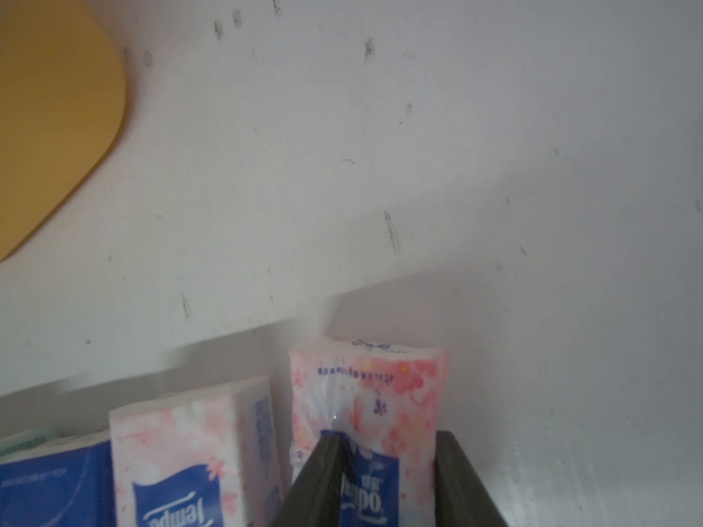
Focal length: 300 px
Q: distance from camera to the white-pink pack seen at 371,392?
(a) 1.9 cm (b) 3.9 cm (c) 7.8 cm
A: c
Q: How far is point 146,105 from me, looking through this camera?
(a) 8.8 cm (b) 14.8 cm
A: b
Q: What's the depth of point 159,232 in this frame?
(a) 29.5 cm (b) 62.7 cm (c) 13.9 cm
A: c
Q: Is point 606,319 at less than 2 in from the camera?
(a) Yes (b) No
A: b
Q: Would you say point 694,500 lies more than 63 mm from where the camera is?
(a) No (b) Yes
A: b
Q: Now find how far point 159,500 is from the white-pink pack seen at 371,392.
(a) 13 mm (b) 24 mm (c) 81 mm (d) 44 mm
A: c
